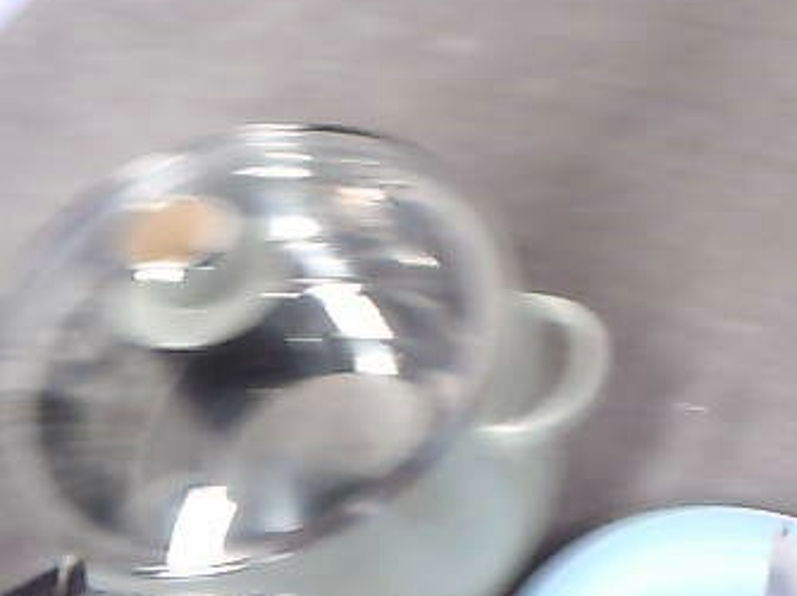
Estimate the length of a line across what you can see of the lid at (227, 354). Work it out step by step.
Actual span ≈ 22.0 cm
Opposite edges: (36, 510), (442, 181)
Span in pixels = √((442 − 36)² + (510 − 181)²) = 523 px
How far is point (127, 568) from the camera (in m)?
0.41
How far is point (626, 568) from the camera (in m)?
0.48
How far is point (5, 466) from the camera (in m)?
0.46
